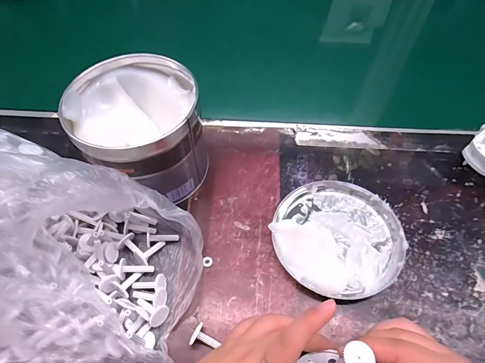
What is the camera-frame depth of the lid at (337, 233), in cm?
31.0
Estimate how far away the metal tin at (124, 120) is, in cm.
33.0
